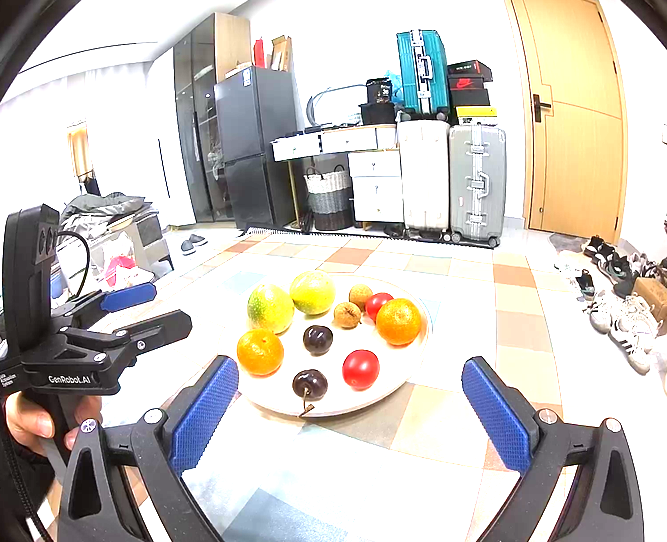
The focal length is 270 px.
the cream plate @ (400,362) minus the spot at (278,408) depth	0.05 m
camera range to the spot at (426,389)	0.19 m
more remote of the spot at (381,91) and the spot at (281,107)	The spot at (281,107)
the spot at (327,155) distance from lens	2.17 m
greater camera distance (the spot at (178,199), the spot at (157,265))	The spot at (178,199)
